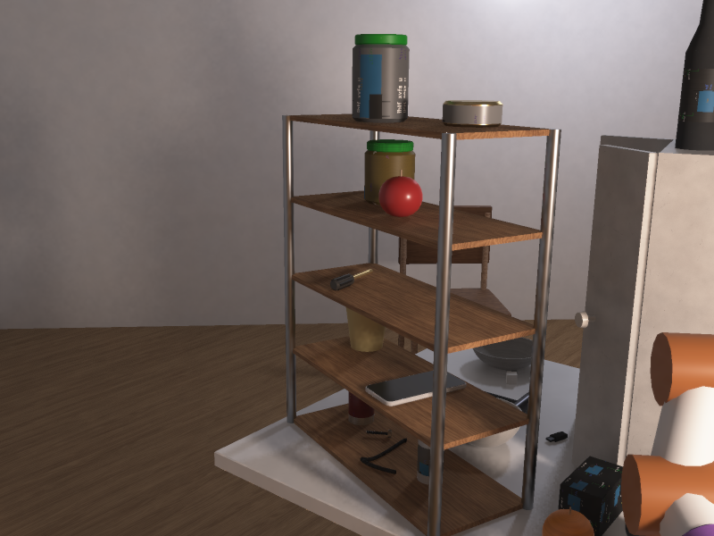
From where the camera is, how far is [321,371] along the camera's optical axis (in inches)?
52.45

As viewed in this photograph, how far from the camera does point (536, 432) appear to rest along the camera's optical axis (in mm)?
1145

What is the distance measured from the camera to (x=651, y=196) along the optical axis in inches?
42.45

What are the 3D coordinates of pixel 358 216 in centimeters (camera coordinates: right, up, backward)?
(0.2, 8.0, -117.6)

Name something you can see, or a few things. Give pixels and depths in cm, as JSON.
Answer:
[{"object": "phone", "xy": [410, 389], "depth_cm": 122.6}, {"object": "jar", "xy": [380, 78], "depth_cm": 112.3}, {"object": "bowl", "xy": [506, 351], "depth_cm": 181.7}, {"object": "can", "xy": [472, 113], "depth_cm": 105.1}]

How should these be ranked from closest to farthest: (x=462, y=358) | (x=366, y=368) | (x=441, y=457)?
(x=441, y=457) → (x=366, y=368) → (x=462, y=358)

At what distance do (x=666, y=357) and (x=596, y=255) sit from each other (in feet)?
1.076

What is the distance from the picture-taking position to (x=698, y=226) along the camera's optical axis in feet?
3.471

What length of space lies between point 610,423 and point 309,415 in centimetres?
56.9

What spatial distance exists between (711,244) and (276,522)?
6.006 ft

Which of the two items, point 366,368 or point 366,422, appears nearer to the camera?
point 366,368

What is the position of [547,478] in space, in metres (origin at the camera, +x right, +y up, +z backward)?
(0.319, -0.352, -1.269)

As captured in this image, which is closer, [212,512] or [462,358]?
[462,358]

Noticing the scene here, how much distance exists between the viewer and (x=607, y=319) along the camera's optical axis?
118.5 centimetres

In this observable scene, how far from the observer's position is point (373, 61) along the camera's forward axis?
1118 millimetres

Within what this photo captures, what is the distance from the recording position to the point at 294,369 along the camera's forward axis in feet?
4.716

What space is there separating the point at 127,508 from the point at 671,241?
2090 mm

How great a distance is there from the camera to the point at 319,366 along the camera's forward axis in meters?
1.339
